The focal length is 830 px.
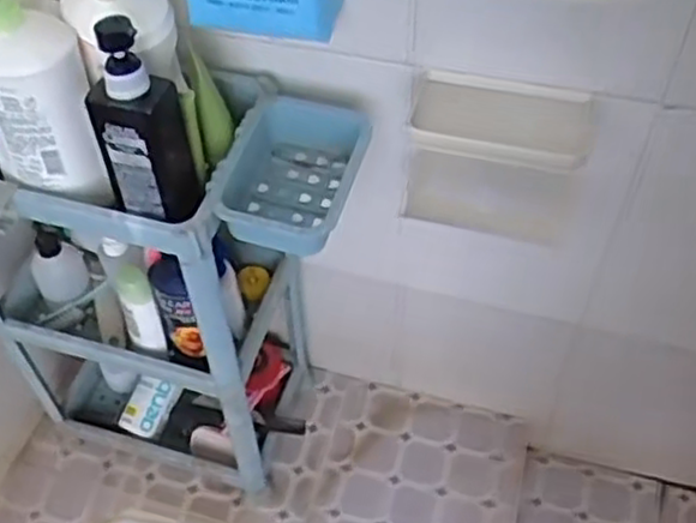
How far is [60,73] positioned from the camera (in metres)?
0.746

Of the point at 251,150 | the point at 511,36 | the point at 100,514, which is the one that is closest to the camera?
the point at 511,36

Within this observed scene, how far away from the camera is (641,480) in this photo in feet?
4.657

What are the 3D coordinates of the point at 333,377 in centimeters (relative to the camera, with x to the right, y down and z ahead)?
(-2.6, 19.7, 142.2)

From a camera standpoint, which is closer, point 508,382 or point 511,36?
point 511,36

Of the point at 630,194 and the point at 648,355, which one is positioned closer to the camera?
the point at 630,194

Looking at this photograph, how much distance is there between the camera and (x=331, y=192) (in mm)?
883

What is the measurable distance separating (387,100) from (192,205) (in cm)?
24.9

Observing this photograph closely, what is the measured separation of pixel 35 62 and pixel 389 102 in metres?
0.376

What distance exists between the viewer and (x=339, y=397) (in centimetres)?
142.8

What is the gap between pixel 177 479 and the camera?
4.348 ft

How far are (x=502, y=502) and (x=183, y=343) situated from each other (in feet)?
1.900

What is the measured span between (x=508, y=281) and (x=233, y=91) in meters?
0.444

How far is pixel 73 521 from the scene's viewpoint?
128.3 cm

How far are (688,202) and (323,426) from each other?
0.727 m

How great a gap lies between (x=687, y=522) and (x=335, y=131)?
0.929 m

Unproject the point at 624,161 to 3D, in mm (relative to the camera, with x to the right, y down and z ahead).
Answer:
(290, -105, 880)

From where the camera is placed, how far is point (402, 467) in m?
1.323

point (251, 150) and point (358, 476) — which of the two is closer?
point (251, 150)

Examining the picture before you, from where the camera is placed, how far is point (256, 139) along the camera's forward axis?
2.974 feet

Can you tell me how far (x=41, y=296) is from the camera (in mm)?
1125

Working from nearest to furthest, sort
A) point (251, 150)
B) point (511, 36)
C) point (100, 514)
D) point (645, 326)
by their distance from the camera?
point (511, 36)
point (251, 150)
point (645, 326)
point (100, 514)

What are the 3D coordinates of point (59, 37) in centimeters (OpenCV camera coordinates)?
(-26.9, -20.8, 75.5)
